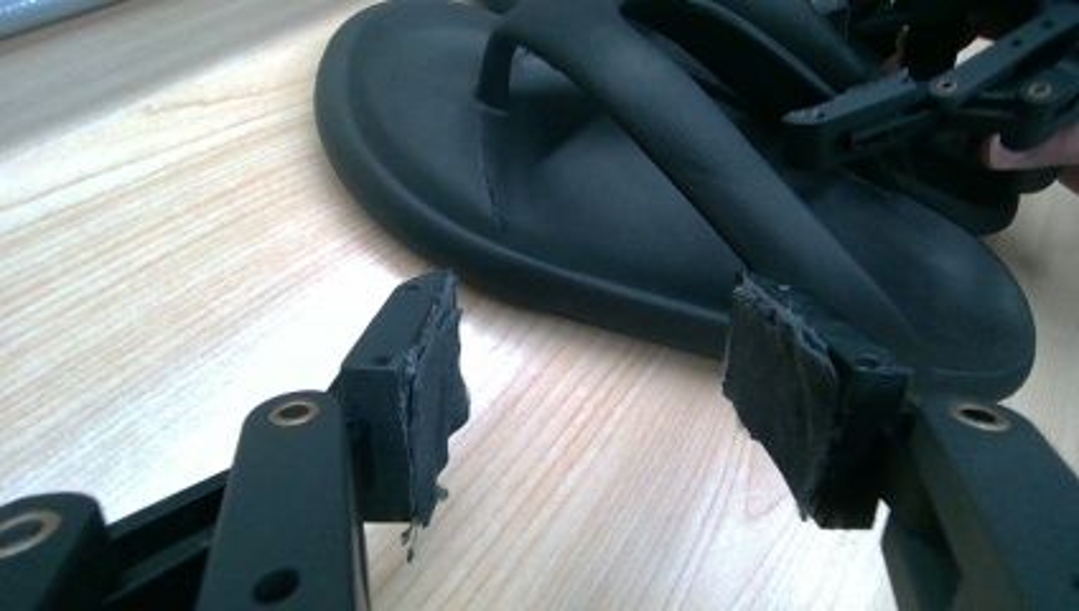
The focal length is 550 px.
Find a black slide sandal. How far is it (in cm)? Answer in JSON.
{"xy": [510, 184], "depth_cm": 17.9}
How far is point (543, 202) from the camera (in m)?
0.179
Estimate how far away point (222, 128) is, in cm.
17.7
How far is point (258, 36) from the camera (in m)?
0.197
